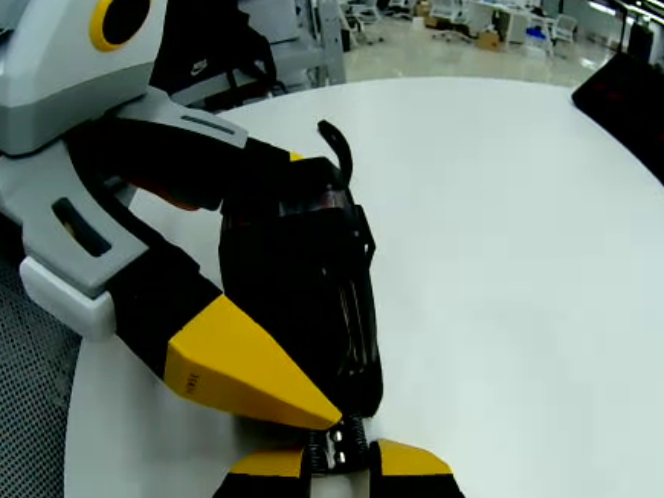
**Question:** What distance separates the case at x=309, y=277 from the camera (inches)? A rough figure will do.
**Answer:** 4 inches

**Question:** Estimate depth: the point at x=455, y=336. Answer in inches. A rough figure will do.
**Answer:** 6 inches

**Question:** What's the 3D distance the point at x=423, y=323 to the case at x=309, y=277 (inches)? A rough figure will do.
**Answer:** 3 inches

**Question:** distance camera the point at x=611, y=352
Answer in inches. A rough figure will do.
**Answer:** 5 inches

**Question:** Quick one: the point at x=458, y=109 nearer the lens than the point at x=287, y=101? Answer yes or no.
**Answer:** yes

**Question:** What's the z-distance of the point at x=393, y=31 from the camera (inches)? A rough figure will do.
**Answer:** 129 inches

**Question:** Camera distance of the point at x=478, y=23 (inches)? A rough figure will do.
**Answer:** 106 inches

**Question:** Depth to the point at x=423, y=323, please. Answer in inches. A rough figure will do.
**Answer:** 6 inches

